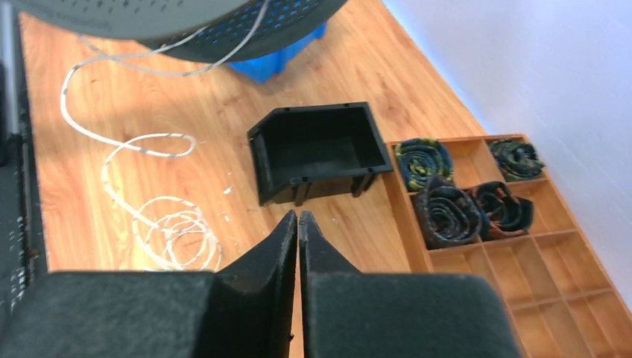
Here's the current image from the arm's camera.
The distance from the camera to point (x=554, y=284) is 423mm.
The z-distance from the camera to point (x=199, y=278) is 34mm.
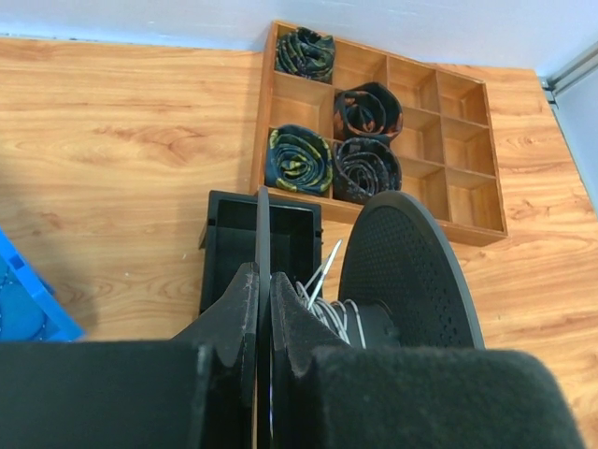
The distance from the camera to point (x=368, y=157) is 525mm.
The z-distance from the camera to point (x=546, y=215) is 666mm.
